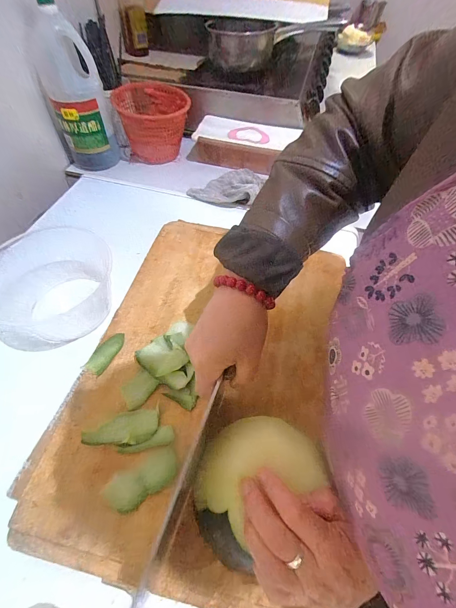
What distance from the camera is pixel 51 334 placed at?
0.404 metres

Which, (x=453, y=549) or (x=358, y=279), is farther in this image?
(x=358, y=279)

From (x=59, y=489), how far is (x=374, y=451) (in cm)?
30.1

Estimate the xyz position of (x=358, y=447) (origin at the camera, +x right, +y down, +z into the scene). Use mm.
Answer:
(84, 93, 175)

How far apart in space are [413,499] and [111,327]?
36.4 centimetres

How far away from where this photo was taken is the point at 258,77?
0.802 metres

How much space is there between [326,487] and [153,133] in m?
0.793

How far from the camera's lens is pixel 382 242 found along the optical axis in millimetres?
185

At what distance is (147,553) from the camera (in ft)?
0.808

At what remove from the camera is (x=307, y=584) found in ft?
0.620

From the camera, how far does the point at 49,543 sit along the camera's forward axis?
248 mm

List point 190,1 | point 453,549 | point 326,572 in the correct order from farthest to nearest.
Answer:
1. point 190,1
2. point 326,572
3. point 453,549

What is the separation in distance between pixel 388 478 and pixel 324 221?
0.680 ft

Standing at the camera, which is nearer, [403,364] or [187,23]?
[403,364]

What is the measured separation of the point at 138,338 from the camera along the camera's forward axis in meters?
0.377

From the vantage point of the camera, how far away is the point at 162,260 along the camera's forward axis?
46.5 centimetres

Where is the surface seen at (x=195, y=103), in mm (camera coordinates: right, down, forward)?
(-89, -537, 762)

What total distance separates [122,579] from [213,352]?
224mm

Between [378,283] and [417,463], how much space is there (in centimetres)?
10.5

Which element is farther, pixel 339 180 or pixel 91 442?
pixel 91 442

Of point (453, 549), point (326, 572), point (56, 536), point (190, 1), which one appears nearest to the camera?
point (453, 549)

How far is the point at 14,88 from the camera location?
24.02 inches

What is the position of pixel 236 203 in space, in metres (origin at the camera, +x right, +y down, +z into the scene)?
(0.018, -0.219, 0.612)
